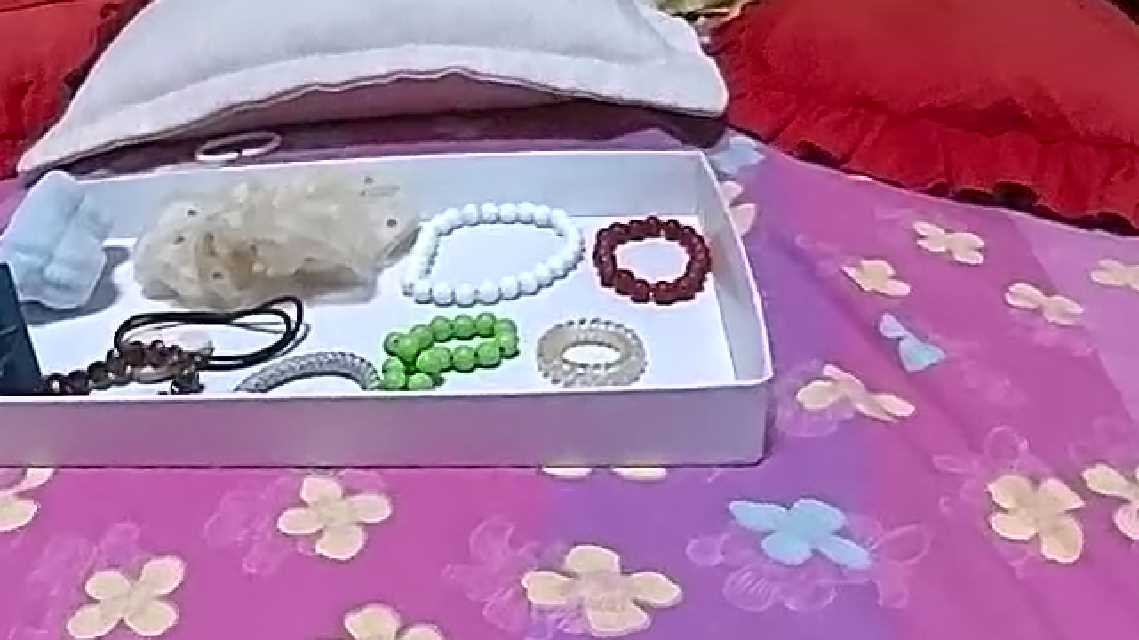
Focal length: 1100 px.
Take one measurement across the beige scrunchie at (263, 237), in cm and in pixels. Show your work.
True size ≈ 13.1 cm
Edges: (131, 251), (416, 224)
Size in the image = sqrt((416 - 131)^2 + (251 - 224)^2) = 286 px
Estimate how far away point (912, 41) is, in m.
0.55
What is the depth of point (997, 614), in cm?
28.5
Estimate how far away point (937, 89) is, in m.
0.54
